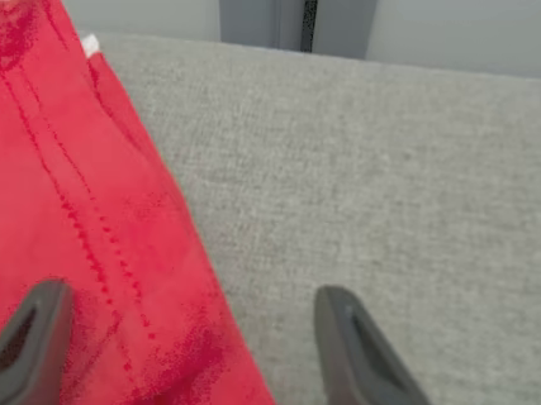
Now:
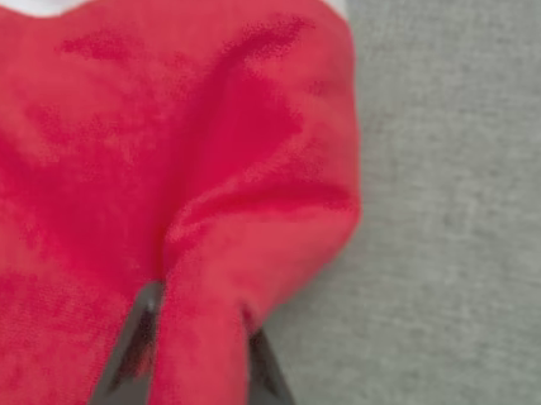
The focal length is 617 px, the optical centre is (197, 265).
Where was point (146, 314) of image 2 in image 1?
moved
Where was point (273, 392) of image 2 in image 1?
moved
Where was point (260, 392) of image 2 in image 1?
moved
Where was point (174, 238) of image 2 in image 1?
moved
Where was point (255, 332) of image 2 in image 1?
moved
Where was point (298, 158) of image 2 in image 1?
moved
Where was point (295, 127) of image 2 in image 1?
moved
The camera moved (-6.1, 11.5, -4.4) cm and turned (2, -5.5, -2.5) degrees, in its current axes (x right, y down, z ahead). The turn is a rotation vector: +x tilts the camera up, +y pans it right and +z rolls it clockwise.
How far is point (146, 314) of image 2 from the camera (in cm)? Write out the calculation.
In image 1: it moved, so can't triangulate
Estimated depth ≈ 9.3 cm
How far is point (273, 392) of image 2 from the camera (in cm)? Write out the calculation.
In image 1: it moved, so can't triangulate
Estimated depth ≈ 8.1 cm
